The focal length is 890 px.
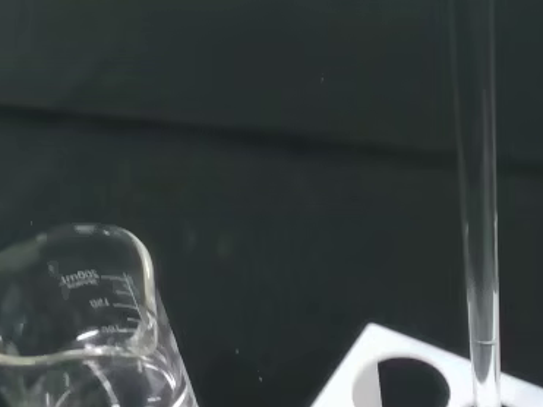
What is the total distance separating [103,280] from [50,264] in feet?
0.071

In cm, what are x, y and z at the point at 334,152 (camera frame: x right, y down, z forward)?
(3.6, -2.9, 51.4)

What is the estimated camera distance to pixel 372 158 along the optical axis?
505 mm

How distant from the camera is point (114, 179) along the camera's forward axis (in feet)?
1.718

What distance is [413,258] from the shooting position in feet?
1.454

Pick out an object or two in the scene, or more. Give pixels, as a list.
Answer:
- glass rod (474,148)

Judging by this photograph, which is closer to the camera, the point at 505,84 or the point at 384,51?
the point at 505,84

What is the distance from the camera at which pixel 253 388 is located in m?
0.399

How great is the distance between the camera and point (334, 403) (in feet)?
0.920

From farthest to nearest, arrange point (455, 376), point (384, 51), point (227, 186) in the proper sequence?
point (384, 51) → point (227, 186) → point (455, 376)

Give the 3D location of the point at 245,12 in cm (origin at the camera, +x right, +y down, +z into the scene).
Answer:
(-1.9, -13.7, 64.6)

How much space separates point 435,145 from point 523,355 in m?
0.154

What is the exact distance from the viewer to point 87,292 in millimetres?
368

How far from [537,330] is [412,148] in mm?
145

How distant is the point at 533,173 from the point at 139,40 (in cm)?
29.9

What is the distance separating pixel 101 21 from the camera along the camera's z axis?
66.2 centimetres

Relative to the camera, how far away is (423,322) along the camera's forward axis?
0.412 metres

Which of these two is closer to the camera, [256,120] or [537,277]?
[537,277]
